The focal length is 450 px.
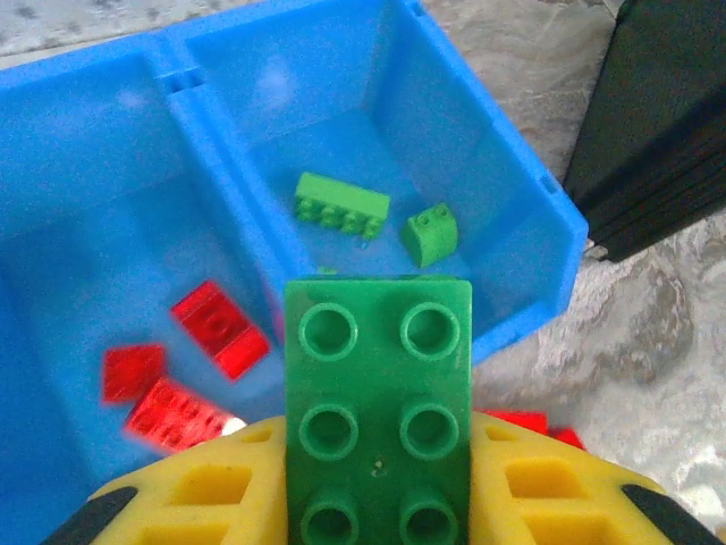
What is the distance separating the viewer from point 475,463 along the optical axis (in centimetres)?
6.9

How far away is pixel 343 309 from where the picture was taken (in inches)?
2.75

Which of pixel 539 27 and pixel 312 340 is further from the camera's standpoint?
pixel 539 27

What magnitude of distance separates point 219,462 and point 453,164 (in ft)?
0.848

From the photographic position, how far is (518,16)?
45.0 centimetres

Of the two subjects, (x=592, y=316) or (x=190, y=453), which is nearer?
(x=190, y=453)

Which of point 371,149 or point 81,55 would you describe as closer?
point 81,55

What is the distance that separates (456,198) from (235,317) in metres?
0.166

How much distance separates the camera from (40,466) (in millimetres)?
225

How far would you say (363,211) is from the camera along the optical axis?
0.304 m

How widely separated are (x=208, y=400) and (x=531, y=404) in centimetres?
22.0

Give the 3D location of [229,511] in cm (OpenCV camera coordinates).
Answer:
(-1.8, 3.1, 5.8)

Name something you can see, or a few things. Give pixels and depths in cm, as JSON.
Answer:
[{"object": "green brick", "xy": [377, 375], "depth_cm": 7.3}, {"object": "blue bin", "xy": [530, 232], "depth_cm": 26.2}]

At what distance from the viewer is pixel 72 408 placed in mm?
262

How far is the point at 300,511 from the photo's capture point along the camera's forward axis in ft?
0.244

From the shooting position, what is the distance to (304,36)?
271mm

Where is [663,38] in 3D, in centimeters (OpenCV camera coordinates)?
(20.9, -16.6, 31.2)

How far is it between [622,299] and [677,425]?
0.100 m
